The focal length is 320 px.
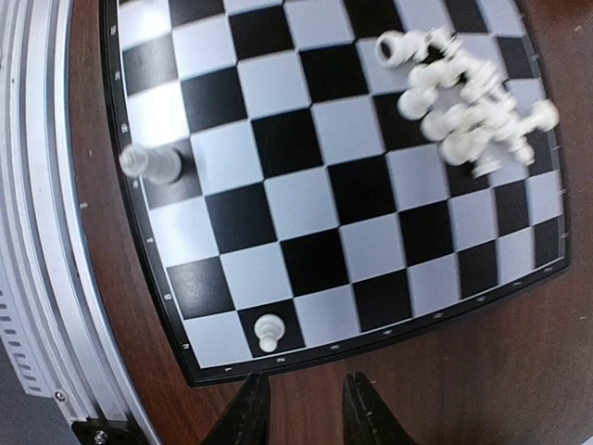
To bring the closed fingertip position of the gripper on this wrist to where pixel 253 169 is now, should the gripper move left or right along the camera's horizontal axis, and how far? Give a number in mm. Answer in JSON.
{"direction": "left", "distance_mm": 25}

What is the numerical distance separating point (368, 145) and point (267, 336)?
110 millimetres

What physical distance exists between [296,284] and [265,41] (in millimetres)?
129

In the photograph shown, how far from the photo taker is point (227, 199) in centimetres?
15.4

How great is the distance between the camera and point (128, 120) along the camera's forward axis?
0.479ft

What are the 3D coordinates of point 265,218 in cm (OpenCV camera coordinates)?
(-1.8, -0.1, 15.7)

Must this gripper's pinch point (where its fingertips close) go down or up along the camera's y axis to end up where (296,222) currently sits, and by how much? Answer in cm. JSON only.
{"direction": "up", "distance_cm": 5.4}

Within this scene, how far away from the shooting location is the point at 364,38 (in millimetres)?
148

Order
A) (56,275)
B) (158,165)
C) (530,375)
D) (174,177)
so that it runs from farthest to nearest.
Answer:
(530,375) > (56,275) > (174,177) > (158,165)

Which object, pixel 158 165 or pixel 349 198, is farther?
pixel 349 198

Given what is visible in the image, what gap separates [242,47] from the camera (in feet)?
0.476

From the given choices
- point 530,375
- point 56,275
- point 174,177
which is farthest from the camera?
point 530,375

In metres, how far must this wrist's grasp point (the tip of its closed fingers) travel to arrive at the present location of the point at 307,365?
0.083

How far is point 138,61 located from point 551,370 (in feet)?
1.320

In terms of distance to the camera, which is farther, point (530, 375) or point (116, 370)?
point (530, 375)

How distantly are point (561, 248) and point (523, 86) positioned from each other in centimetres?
11.7

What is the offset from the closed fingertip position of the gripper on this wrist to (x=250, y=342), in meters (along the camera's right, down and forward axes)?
(-0.030, 0.014, 0.073)

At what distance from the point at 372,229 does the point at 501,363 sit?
0.170 meters

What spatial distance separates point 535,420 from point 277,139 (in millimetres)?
359

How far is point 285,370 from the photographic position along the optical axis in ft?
0.557

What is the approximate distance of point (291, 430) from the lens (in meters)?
0.194

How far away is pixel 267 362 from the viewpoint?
6.61 inches

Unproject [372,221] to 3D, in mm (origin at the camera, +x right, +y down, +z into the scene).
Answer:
(37, 0, 160)

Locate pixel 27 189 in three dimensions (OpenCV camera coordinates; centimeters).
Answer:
(-19.1, -2.1, 16.1)

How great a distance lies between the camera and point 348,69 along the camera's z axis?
0.150 m

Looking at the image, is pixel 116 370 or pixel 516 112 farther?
pixel 116 370

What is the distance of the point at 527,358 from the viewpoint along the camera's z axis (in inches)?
7.90
